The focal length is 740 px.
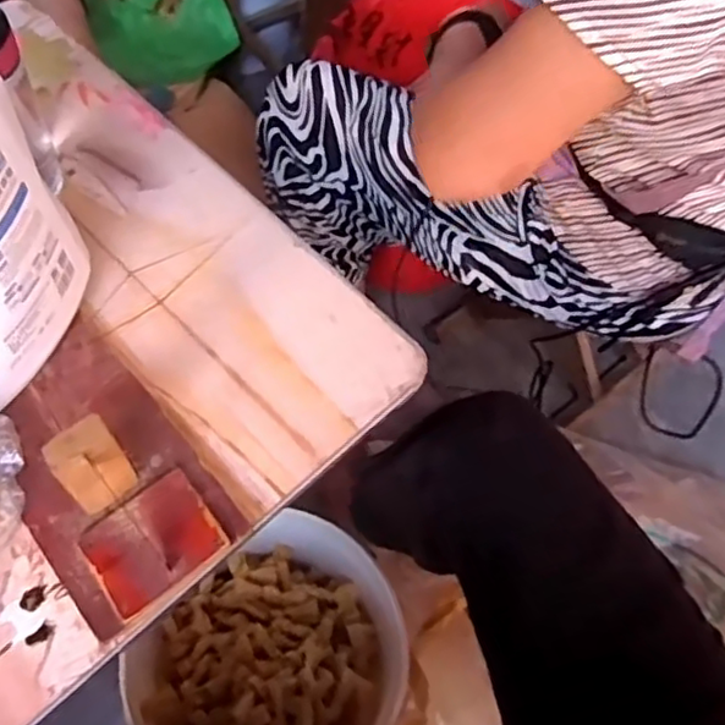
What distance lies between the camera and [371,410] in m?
0.553

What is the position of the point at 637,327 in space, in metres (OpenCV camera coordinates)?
(0.267, -0.037, 0.766)

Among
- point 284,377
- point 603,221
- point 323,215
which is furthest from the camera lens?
point 323,215

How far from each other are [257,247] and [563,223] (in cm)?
30.1

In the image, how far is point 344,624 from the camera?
0.814m

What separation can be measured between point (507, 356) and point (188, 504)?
777 mm

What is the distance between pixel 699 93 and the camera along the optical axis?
0.566 m

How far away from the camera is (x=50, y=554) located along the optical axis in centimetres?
47.8

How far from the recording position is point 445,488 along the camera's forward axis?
1.985ft

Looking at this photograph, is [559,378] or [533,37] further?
[559,378]

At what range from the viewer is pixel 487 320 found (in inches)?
46.69

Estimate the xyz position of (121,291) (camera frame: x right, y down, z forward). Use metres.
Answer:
(-0.196, -0.058, 0.578)

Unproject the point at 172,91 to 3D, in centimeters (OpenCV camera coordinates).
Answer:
(-28.8, -41.0, 107.3)

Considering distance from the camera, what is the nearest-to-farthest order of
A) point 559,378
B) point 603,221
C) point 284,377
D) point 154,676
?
point 284,377
point 603,221
point 154,676
point 559,378

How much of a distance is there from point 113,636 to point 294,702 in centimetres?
31.2

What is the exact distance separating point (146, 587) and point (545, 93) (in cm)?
40.6

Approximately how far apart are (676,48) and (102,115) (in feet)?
1.584

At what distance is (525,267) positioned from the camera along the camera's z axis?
751 mm

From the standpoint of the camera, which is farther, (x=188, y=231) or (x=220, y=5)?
(x=220, y=5)

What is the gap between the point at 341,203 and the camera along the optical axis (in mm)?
872

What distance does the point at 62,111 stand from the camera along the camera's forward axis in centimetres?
66.8

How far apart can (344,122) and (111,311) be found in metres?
0.353

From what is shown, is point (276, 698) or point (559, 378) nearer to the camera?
point (276, 698)
